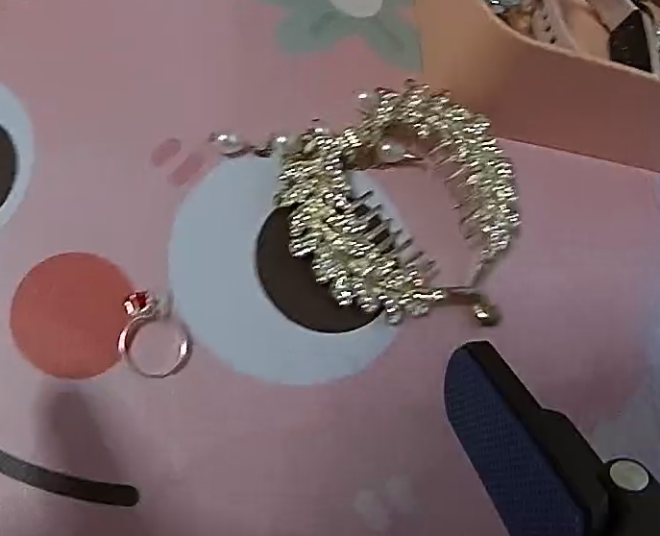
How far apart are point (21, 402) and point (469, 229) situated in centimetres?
13.3

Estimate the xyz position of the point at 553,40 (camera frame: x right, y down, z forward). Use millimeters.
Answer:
(85, -77, 194)

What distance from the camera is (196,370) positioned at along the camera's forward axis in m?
0.145

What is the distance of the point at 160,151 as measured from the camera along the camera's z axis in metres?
0.163

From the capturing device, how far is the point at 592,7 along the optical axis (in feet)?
0.773

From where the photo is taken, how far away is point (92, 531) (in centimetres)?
12.5

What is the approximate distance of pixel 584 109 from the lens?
17.7 cm

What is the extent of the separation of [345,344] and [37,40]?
0.136 m

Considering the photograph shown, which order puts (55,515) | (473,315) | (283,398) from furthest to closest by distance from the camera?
1. (473,315)
2. (283,398)
3. (55,515)

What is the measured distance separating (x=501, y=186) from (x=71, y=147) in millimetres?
128

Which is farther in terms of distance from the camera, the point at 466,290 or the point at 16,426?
the point at 466,290

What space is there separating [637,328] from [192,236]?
0.150m

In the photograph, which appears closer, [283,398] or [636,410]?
[283,398]

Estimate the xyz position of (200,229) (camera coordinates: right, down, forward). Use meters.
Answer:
(-0.035, -0.010, 0.158)

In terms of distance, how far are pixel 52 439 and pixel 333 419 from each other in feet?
0.232

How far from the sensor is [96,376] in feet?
0.453

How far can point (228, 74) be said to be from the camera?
6.97 inches

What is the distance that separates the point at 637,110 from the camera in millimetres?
175

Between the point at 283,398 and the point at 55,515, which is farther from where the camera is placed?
the point at 283,398

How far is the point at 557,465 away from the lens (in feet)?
0.265

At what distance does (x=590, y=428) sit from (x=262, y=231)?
118mm

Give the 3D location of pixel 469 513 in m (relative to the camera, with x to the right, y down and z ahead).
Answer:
(0.041, 0.067, 0.150)

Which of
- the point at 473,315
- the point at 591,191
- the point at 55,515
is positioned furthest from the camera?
the point at 591,191
